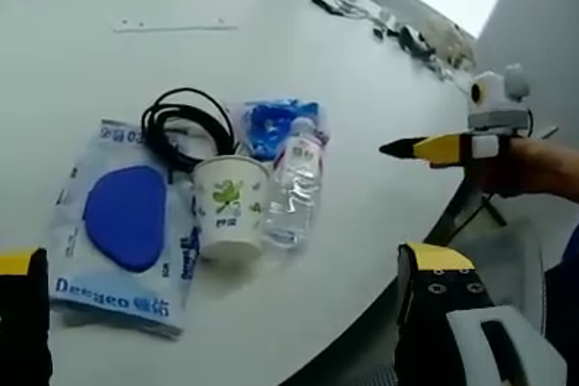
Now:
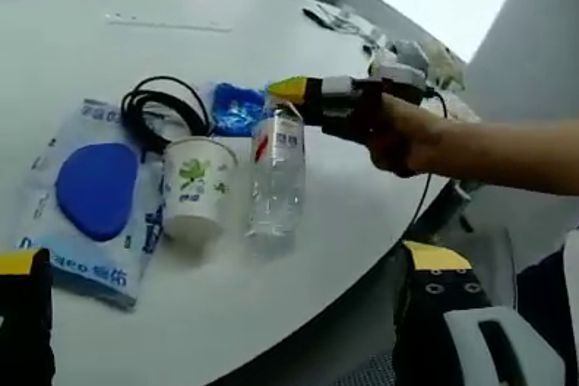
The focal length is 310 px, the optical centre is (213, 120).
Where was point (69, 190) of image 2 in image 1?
[98, 222]
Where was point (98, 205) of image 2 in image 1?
[130, 235]
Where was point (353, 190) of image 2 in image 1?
[379, 188]
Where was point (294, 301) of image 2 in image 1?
[332, 310]
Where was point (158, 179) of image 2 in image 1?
[189, 200]
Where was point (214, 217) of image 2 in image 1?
[253, 240]
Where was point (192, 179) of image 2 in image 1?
[227, 202]
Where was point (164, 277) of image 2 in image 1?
[206, 302]
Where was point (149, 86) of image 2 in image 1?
[169, 100]
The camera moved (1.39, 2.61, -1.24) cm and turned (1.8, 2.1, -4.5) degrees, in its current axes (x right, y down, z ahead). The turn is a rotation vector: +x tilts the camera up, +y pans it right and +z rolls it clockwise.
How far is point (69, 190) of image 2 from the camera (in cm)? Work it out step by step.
Match in image 1: (98, 222)
Lens distortion: too large to triangulate
Depth ≈ 25.3 cm
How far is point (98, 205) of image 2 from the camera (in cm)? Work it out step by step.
Match in image 1: (130, 235)
Lens distortion: too large to triangulate
Depth ≈ 25.6 cm
